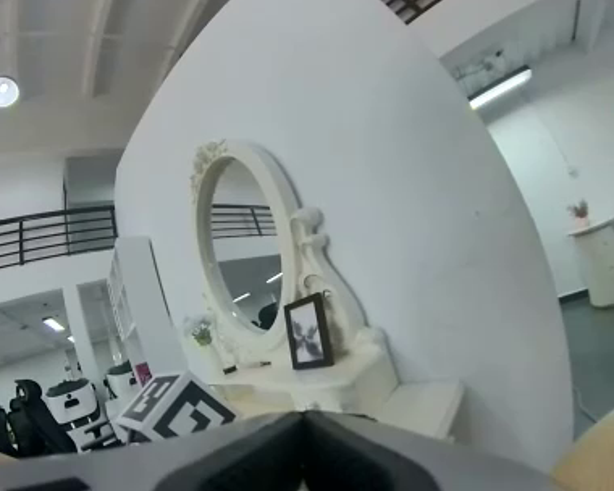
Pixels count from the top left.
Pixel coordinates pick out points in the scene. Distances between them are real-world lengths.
Operator: Length of the straight line joining the spot at (107, 364) and the spot at (469, 251)?
Robot: 449.9 cm.
Operator: Length of the straight line joining the spot at (170, 163) and the spot at (370, 391)?
Robot: 144.5 cm.
Operator: Length of the straight line joining the spot at (238, 275) and the spot at (459, 323)?
Robot: 71.5 cm.
